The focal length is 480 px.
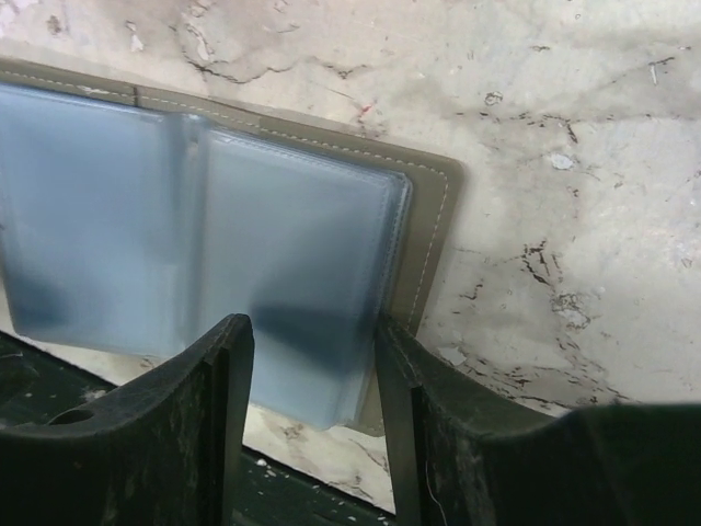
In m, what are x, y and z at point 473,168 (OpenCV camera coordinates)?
(0.033, -0.025, 0.128)

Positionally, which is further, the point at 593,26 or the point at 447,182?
the point at 447,182

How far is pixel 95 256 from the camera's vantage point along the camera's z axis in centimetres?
16.1

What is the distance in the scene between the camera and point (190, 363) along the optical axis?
0.101 meters

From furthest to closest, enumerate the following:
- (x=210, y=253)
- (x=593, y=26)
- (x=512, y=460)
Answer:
1. (x=210, y=253)
2. (x=593, y=26)
3. (x=512, y=460)

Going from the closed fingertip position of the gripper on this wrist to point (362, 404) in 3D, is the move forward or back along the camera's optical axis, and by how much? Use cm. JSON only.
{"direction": "forward", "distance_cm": 2.3}

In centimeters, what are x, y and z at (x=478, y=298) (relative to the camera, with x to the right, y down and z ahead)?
(3.8, 1.1, 14.3)

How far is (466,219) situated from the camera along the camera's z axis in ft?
0.442

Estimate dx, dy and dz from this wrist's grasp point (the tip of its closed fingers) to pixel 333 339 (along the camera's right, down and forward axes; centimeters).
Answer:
(0.6, 0.5, 0.7)

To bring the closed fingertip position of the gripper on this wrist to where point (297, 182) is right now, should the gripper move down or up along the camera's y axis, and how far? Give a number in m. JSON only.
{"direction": "up", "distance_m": 0.043}

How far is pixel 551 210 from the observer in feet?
0.417

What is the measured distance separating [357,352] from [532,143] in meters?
0.083

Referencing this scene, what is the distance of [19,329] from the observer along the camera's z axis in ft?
0.581

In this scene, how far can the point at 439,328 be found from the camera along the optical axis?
0.151m

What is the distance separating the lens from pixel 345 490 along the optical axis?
19.7cm

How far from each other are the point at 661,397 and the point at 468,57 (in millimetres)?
110

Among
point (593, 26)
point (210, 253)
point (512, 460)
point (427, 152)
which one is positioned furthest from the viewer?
point (210, 253)

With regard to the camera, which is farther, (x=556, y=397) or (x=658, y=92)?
(x=556, y=397)

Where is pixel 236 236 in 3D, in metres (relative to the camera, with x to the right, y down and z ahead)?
(-0.036, -0.008, 0.149)

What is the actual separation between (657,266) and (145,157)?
14.8 centimetres

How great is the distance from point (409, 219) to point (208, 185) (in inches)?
2.45

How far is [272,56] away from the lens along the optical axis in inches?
5.15

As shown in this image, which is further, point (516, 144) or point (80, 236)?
point (80, 236)

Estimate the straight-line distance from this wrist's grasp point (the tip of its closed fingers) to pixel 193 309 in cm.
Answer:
4.8

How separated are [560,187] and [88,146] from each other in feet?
0.449

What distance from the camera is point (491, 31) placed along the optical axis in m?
0.114
